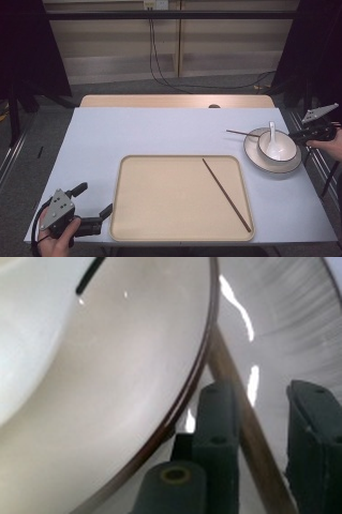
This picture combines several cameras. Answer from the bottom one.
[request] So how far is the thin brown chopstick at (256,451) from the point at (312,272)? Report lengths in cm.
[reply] 7.6
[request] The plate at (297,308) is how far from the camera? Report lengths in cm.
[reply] 13.7
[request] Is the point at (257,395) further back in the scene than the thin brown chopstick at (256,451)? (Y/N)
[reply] Y
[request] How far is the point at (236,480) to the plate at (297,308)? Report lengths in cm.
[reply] 8.5
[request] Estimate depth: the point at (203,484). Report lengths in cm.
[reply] 6.7
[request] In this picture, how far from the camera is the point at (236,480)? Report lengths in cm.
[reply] 7.4
